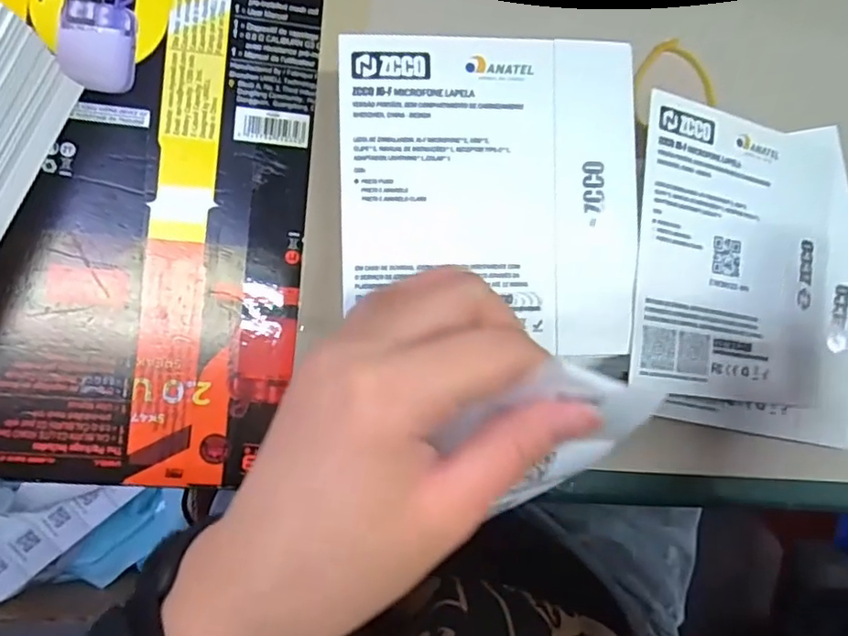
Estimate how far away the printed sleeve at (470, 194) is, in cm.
22.7
